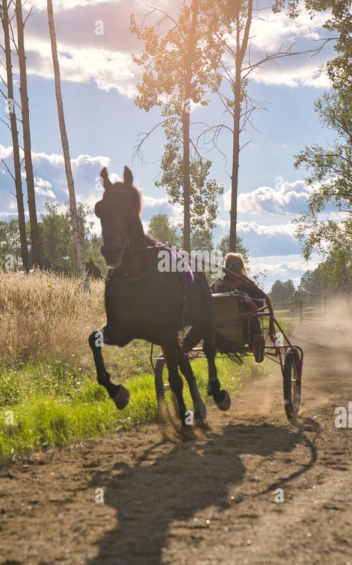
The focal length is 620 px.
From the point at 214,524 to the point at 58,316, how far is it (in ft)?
33.9

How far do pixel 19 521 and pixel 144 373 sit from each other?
25.6 feet

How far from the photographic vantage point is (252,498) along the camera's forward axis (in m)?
5.00

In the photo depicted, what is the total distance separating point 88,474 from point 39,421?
1952mm

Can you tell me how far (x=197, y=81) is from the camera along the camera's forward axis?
24087 millimetres

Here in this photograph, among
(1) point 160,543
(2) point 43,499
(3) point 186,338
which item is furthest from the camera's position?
(3) point 186,338

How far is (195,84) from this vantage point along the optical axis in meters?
24.2

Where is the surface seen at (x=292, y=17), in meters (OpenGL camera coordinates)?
(4.64, 10.54, -24.74)

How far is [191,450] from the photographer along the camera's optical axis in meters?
6.67

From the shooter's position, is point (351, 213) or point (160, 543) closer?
point (160, 543)

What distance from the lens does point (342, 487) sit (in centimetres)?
524

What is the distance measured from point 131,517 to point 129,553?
67 centimetres

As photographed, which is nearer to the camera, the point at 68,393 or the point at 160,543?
the point at 160,543

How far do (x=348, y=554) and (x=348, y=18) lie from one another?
79.1ft

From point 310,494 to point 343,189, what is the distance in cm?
4239

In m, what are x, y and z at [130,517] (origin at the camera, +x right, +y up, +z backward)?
(-0.33, -1.73, -4.55)

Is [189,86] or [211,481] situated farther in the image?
[189,86]

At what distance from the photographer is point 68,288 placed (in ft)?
54.2

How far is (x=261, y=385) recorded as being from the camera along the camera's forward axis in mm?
12244

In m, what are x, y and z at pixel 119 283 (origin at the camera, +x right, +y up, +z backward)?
(-0.59, -0.01, -6.52)

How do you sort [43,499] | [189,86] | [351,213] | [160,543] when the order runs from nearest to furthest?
1. [160,543]
2. [43,499]
3. [189,86]
4. [351,213]

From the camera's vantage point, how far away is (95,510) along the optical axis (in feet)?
15.6

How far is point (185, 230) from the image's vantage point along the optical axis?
23.8 metres
